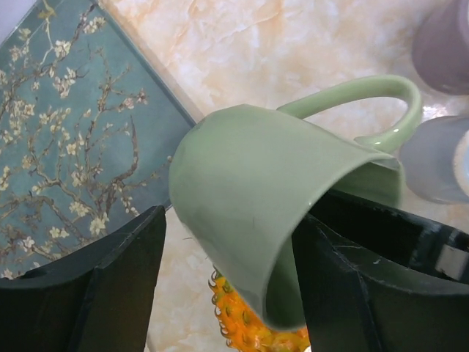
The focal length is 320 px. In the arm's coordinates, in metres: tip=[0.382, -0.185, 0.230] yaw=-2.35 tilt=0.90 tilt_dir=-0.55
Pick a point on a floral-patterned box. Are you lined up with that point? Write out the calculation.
Floral-patterned box: pixel (20, 147)
Where the gripper would land if lowered straight down: (225, 217)
Gap right in the picture: about -0.343 m
Gap up in the picture: about 0.057 m
Picture right, in the arm's axes = (cos(yaw), sin(yaw)) = (cos(-2.35), sin(-2.35)) = (-0.703, -0.711)
Picture up, in the arm's axes = (-sin(yaw), cos(yaw)) = (0.711, -0.703)
Move = gap right * picture right + gap up * picture up = -0.343 * (-0.703, -0.711) + 0.057 * (0.711, -0.703) = (0.282, 0.204) m
New position = tip + move = (0.382, -0.185) + (0.282, 0.204) = (0.664, 0.019) m
Length of the move = sqrt(0.282^2 + 0.204^2) = 0.348 m
Lined up (within 0.02 m)? 0.348 >= 0.02, so no
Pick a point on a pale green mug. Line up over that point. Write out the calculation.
Pale green mug: pixel (239, 183)
Where the gripper would land if lowered straight down: (225, 217)
Gap right in the picture: about 0.011 m
Gap up in the picture: about 0.016 m
Picture right, in the arm's axes = (cos(yaw), sin(yaw)) = (cos(-2.35), sin(-2.35)) = (-0.703, -0.711)
Picture up, in the arm's axes = (-sin(yaw), cos(yaw)) = (0.711, -0.703)
Move = gap right * picture right + gap up * picture up = 0.011 * (-0.703, -0.711) + 0.016 * (0.711, -0.703) = (0.004, -0.019) m
New position = tip + move = (0.382, -0.185) + (0.004, -0.019) = (0.386, -0.204) m
Length of the move = sqrt(0.004^2 + (-0.019)^2) = 0.019 m
Lined up to begin with (within 0.02 m)? 0.019 < 0.02, so yes
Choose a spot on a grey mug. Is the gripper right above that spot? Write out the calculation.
Grey mug: pixel (467, 157)
Where the gripper would land if lowered straight down: (225, 217)
Gap right in the picture: about 0.146 m
Gap up in the picture: about 0.033 m
Picture right, in the arm's axes = (cos(yaw), sin(yaw)) = (cos(-2.35), sin(-2.35)) = (-0.703, -0.711)
Picture up, in the arm's axes = (-sin(yaw), cos(yaw)) = (0.711, -0.703)
Move = gap right * picture right + gap up * picture up = 0.146 * (-0.703, -0.711) + 0.033 * (0.711, -0.703) = (-0.079, -0.127) m
New position = tip + move = (0.382, -0.185) + (-0.079, -0.127) = (0.303, -0.312) m
Length of the move = sqrt((-0.079)^2 + (-0.127)^2) = 0.150 m
Lined up (within 0.02 m)? 0.150 >= 0.02, so no
